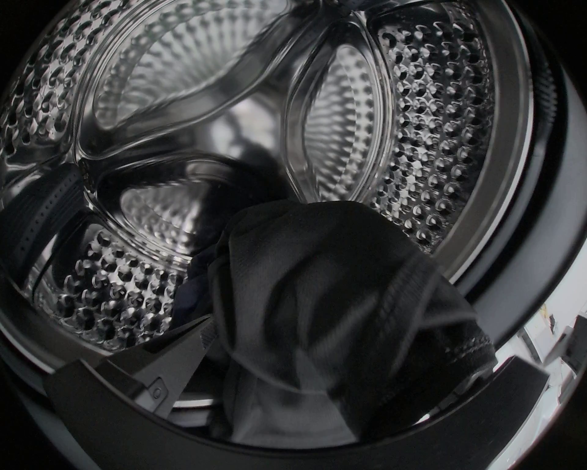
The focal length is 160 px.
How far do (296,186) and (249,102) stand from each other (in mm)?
122

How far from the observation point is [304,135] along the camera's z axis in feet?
0.585

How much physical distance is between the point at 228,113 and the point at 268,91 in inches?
1.89

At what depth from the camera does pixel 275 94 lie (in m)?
0.132

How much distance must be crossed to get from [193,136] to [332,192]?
21.3 cm

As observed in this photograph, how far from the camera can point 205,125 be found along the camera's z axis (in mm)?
136

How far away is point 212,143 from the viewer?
6.01 inches

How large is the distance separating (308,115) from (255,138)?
7.0 cm

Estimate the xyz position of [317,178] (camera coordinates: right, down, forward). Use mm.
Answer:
(36, -85, 230)

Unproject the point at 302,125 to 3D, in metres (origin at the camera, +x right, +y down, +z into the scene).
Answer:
(0.011, -0.132, 0.168)

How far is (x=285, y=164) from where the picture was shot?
192mm

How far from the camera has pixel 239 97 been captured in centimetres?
12.6

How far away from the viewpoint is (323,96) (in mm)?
154

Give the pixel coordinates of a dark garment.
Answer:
(329, 306)

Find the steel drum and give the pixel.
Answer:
(182,122)

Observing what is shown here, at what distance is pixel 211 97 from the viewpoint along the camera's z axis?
116 mm
